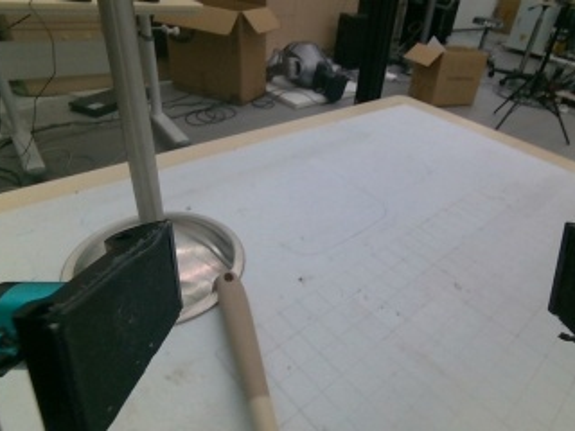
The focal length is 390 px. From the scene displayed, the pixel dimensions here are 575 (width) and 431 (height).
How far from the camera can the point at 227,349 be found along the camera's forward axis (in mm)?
288

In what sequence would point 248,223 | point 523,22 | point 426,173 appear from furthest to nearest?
point 523,22 > point 426,173 > point 248,223

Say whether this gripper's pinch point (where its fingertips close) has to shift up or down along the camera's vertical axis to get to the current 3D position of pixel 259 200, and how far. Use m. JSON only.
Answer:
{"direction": "up", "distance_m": 0.025}

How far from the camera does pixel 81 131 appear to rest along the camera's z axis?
6.651 ft

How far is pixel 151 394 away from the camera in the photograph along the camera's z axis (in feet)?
0.851

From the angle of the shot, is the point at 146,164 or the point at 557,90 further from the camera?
the point at 557,90

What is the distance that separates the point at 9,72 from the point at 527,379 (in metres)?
2.055

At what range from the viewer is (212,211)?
42.8 centimetres

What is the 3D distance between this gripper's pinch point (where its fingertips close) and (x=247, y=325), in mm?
196

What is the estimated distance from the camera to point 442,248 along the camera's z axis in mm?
393

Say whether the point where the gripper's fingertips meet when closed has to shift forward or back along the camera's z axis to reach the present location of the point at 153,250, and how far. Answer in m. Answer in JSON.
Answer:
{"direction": "back", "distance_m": 0.035}

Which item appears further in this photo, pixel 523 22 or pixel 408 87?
pixel 523 22

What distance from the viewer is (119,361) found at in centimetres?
6.6

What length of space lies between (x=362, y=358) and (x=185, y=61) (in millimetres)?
2552

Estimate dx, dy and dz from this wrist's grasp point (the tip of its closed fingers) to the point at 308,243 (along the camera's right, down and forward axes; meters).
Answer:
(0.001, 0.020, 0.278)

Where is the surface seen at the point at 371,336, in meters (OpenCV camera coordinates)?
(0.066, 0.095, 0.301)

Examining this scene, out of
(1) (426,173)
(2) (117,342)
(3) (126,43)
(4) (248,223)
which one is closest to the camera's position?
(2) (117,342)

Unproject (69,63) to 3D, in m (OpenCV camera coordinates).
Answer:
(-0.950, -0.665, 1.798)

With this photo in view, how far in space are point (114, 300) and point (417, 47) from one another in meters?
2.998

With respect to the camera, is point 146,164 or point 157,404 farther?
point 146,164

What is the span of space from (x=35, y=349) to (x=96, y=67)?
6.934 ft

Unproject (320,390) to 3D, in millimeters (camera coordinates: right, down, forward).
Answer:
(23, 119, 264)

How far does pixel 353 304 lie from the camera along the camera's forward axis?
1.072 feet

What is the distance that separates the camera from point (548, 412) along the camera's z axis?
0.827 feet

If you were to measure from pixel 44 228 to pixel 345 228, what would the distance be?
293 millimetres

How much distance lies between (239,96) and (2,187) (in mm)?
1339

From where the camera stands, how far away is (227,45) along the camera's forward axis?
2.289 metres
